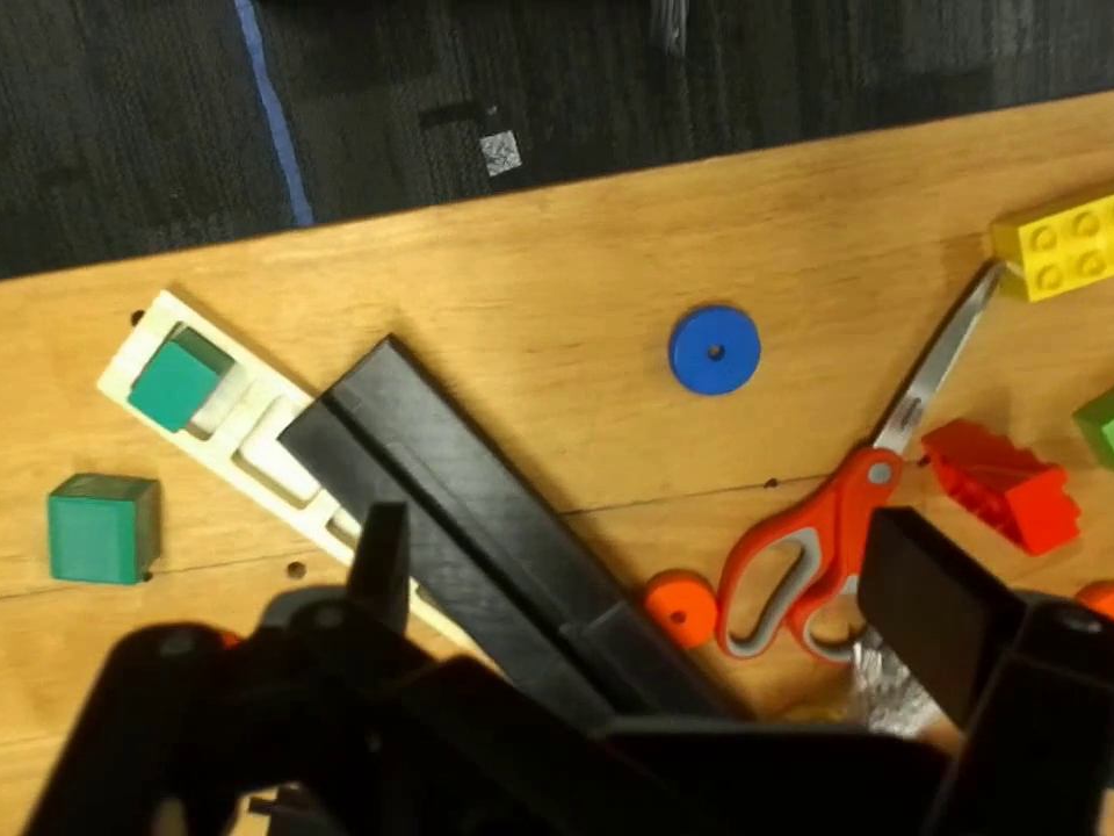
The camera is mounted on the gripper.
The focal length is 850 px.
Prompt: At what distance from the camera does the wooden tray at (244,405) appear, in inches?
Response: 14.5 inches or so.

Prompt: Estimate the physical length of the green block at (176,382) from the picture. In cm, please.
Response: It measures roughly 3.9 centimeters.

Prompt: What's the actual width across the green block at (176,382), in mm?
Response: 27 millimeters wide.

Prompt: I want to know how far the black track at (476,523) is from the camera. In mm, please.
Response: Depth: 369 millimeters.

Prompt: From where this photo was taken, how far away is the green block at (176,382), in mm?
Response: Estimated at 340 millimeters.

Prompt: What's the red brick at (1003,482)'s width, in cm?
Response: I'd say 3.4 centimeters.

